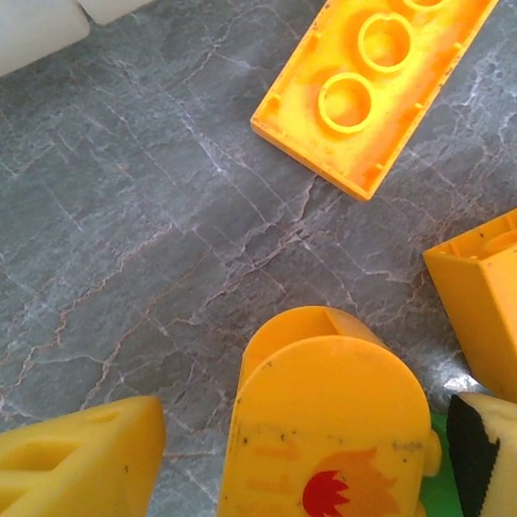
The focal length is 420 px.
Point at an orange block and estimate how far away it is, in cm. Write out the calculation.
Location: (361, 80)
Edges: (311, 25), (431, 102)
Size in the image = √((431 − 311)² + (102 − 25)²) = 143 px
Physical size ≈ 3.1 cm
Distance = focal length × physical size ÷ size in the image = 420 × 3.1 ÷ 143 = 9.1 cm
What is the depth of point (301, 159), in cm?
9.7
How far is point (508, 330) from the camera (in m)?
0.081
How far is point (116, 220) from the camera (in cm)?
10.5
